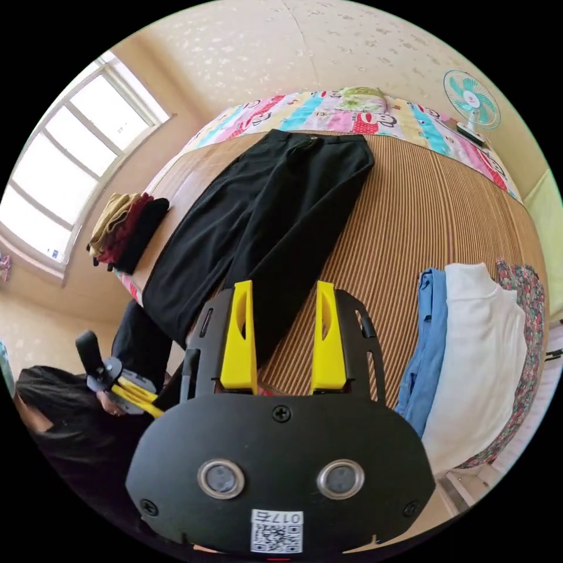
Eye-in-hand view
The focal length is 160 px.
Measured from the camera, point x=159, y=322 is 42.5 centimeters away.
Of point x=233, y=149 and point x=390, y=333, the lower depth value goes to point x=390, y=333.
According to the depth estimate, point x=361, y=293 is 30.0 centimeters from the camera.
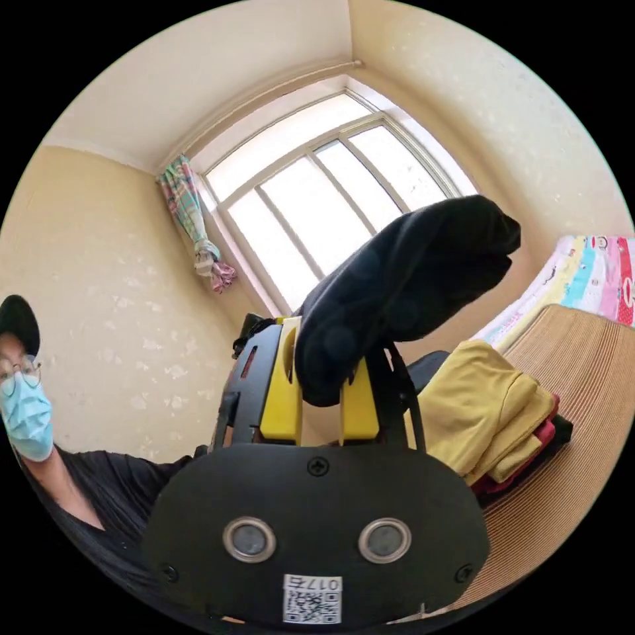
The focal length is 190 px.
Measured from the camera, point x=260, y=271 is 143.5 centimeters away.
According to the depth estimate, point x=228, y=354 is 130.3 centimeters from the camera.
